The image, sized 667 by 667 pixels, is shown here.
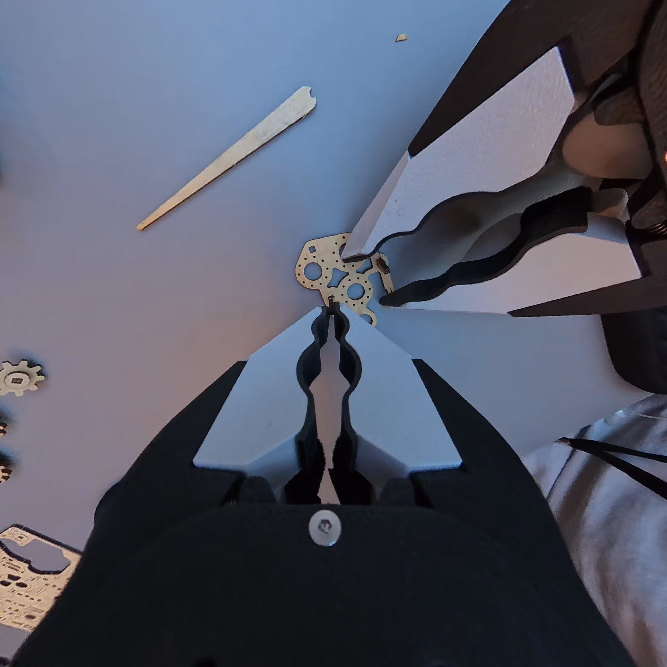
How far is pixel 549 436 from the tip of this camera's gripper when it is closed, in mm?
219

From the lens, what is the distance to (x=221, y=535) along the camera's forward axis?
4.9cm

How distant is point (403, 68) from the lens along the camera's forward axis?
12.2 centimetres

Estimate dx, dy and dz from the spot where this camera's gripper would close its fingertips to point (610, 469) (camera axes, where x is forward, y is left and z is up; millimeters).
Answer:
(87, -239, -131)

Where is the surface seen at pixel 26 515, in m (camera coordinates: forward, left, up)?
(0.230, 0.253, -0.149)

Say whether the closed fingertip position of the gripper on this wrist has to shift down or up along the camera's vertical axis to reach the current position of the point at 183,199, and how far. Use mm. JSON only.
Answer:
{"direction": "up", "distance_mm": 51}

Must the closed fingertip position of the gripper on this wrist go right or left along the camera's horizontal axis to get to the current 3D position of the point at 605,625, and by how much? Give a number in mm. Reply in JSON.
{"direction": "right", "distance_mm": 42}

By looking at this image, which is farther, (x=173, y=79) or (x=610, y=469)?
(x=610, y=469)

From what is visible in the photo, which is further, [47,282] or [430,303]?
[47,282]

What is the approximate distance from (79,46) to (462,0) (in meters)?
0.156

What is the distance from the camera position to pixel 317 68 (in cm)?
12.0

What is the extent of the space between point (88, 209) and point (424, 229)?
17.1 centimetres

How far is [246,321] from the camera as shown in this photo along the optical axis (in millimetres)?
169

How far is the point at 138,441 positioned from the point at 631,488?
1.262ft

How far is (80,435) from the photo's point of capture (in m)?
0.198

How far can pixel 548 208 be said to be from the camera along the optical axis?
0.102 metres

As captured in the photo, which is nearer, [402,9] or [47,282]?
[402,9]

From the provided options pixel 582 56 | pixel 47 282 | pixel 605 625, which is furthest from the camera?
pixel 47 282

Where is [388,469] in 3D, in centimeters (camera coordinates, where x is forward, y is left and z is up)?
(6.5, -1.3, -3.2)

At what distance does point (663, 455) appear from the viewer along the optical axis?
22.2 centimetres

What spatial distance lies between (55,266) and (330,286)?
0.146 meters

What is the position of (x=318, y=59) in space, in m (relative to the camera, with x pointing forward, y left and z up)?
(0.119, 0.006, 0.116)

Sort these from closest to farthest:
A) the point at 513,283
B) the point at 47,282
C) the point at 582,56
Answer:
the point at 582,56 < the point at 513,283 < the point at 47,282

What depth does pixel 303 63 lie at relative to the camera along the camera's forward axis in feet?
0.390

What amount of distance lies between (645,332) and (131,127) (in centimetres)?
29.7

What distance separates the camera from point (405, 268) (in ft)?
0.530
